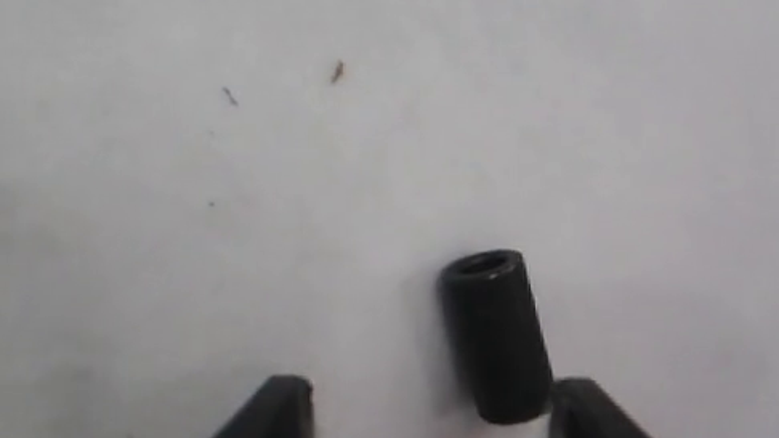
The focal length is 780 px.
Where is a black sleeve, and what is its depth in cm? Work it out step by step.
Pixel: (496, 336)
Endpoints: (474, 253), (515, 423)
Size in pixels = √((515 - 474)² + (423 - 253)²) = 175 px
True size ≈ 3.8 cm
Distance from the camera = focal length · true size / size in pixels = 780 · 3.8 / 175 = 16.9 cm
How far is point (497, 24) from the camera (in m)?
0.178
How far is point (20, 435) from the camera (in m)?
0.142
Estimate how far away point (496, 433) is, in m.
0.187
